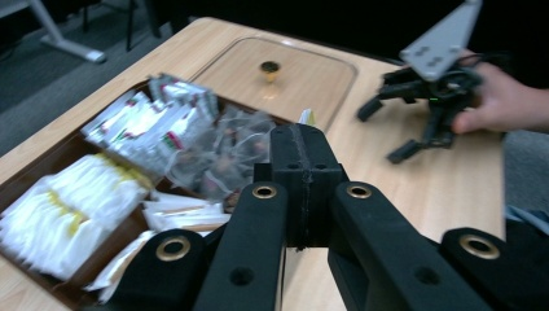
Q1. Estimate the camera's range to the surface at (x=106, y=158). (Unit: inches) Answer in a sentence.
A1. The range from the camera to the surface at (x=106, y=158) is 13.0in.

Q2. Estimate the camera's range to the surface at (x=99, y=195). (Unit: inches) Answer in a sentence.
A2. The range from the camera to the surface at (x=99, y=195) is 11.5in.

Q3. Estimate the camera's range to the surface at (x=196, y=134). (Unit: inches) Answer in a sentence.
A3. The range from the camera to the surface at (x=196, y=134) is 12.9in.

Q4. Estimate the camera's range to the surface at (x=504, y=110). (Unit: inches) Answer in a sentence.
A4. The range from the camera to the surface at (x=504, y=110) is 12.5in.

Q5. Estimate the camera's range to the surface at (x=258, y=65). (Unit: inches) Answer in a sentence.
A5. The range from the camera to the surface at (x=258, y=65) is 20.1in.

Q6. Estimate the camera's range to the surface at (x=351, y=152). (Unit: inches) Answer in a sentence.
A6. The range from the camera to the surface at (x=351, y=152) is 15.0in.

